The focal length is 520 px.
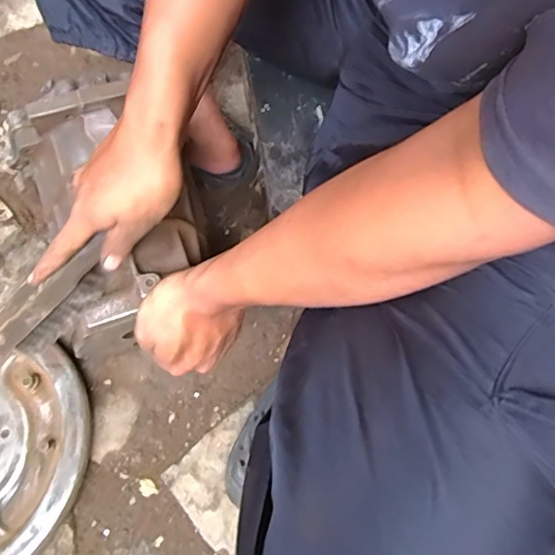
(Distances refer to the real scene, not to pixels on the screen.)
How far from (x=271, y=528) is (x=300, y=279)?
0.446 ft

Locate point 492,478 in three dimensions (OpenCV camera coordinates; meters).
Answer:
(0.084, 0.077, 0.218)

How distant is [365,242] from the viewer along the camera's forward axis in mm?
259

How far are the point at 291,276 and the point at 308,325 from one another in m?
0.038

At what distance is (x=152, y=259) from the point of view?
479 millimetres

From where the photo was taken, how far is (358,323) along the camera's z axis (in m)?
0.288

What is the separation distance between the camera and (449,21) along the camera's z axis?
0.285m

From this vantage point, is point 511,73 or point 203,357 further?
point 203,357

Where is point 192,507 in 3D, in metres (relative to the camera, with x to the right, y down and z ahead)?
(-0.099, 0.258, 0.626)

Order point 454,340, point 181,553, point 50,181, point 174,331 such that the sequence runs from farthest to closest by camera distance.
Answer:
point 181,553
point 50,181
point 174,331
point 454,340

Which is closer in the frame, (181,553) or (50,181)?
(50,181)

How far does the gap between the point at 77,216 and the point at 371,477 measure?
0.284 m

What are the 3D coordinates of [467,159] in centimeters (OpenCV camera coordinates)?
(8.0, -5.1, 21.9)

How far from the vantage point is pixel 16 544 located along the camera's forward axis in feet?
1.898

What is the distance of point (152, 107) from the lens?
13.28 inches

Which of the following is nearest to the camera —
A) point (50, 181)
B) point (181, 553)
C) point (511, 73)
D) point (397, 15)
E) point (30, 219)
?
point (511, 73)

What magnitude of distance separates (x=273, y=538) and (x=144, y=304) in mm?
263

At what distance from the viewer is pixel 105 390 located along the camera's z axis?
671 millimetres

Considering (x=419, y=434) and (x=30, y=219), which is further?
(x=30, y=219)

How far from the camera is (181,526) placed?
629 mm

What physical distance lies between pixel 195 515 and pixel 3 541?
20.5 cm

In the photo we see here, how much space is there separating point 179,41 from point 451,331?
244 millimetres

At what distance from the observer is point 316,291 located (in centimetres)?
31.4
